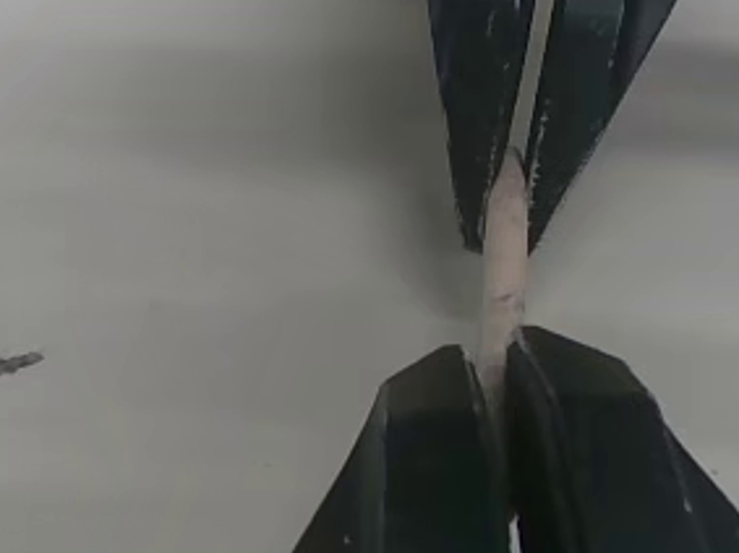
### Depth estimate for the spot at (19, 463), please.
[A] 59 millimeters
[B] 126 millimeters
[B] 126 millimeters

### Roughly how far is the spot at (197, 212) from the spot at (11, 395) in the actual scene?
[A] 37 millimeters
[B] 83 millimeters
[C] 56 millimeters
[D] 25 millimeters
[A] 37 millimeters

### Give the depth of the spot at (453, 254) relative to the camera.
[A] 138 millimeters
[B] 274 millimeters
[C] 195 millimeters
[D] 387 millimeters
[A] 138 millimeters

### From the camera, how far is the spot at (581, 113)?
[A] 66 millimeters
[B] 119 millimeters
[B] 119 millimeters

